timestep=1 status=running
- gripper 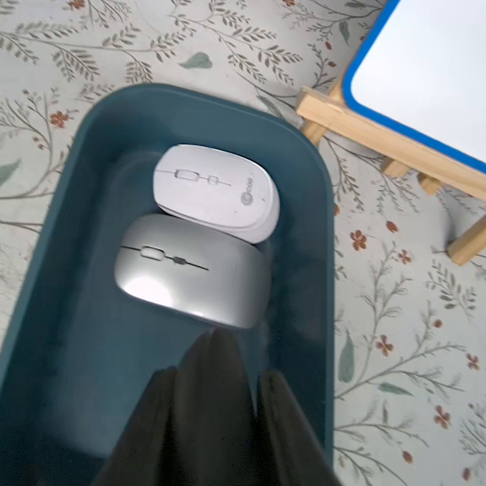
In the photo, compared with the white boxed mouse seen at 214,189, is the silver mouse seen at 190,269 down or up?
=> Down
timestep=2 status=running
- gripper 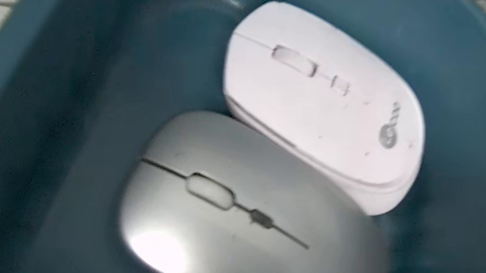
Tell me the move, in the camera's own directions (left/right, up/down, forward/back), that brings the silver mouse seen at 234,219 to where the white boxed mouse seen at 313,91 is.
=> Right by 26 mm, up by 42 mm and forward by 20 mm
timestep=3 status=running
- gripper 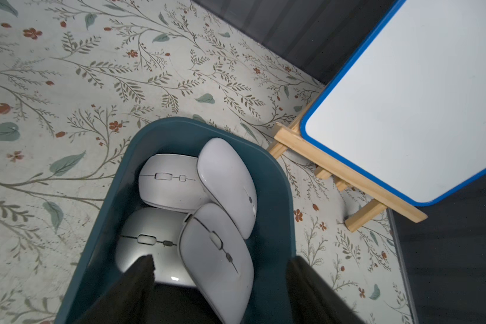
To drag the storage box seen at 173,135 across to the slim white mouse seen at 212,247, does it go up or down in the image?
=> Down
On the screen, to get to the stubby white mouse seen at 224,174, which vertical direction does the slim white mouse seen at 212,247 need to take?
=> Up
